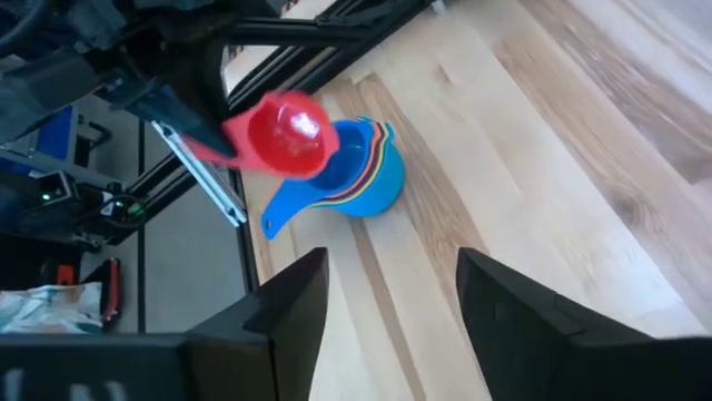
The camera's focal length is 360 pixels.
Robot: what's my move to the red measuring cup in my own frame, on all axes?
67 mm left, 10 mm up and 158 mm forward
